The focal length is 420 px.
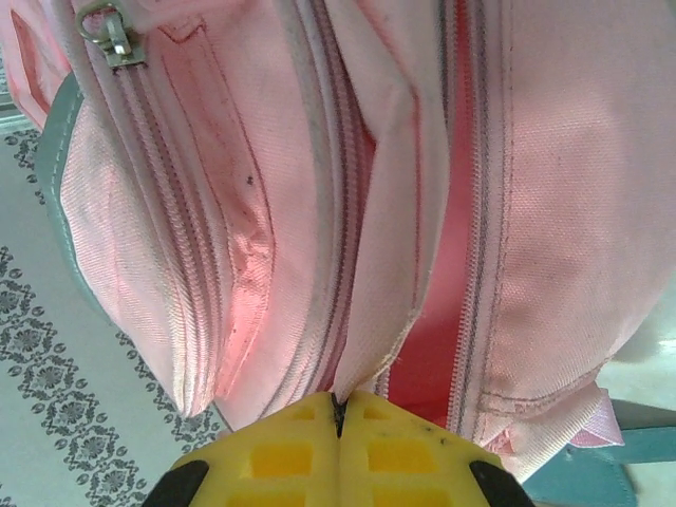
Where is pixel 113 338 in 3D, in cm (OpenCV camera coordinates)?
(-34.6, 12.4, 63.6)

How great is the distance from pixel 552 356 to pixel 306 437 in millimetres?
73

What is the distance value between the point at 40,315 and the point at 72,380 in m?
0.104

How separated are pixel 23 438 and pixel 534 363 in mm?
683

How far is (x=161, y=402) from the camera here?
66.1 centimetres

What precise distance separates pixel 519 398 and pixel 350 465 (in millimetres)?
67

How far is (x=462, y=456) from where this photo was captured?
2.52 inches

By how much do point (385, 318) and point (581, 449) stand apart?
0.232m

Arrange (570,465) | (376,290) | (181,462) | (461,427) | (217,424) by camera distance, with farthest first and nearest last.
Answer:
(217,424), (570,465), (461,427), (376,290), (181,462)

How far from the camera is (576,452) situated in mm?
248

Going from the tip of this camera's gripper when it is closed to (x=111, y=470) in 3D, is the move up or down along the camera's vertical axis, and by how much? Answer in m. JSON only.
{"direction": "down", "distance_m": 0.278}

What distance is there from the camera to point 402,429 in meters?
0.073

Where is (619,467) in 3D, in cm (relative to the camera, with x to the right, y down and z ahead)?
(16.3, 12.1, 23.8)

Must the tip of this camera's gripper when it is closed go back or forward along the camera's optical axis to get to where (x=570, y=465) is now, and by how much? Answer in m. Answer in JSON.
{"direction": "forward", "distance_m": 0.162}

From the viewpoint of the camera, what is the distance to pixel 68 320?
603 mm

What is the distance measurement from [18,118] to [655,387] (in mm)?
777

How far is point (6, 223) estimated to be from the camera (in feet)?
1.896

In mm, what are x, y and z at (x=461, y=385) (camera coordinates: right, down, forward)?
(31, 32, 105)

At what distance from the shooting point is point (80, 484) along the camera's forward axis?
58.1 centimetres

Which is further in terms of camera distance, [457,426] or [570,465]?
[570,465]

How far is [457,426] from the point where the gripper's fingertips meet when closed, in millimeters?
34

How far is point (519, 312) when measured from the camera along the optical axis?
10.5 centimetres

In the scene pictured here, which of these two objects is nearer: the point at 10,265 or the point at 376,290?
the point at 376,290

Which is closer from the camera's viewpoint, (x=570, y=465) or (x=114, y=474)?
(x=570, y=465)

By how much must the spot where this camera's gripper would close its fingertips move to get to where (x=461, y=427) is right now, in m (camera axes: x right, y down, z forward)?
(0.031, 0.008, 0.014)

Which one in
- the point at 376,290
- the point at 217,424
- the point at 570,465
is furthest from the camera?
the point at 217,424

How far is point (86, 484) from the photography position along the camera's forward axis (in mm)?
584
